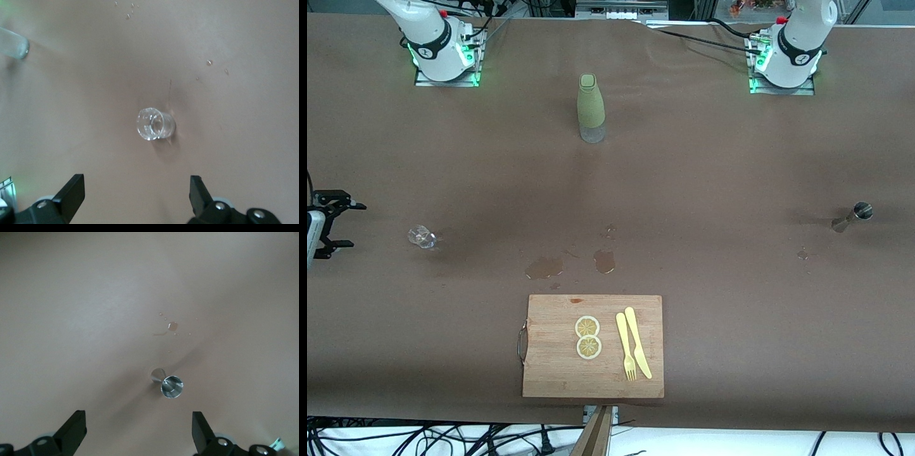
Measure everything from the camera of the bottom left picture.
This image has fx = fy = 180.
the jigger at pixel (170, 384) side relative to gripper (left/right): right
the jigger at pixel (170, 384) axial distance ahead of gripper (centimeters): 24
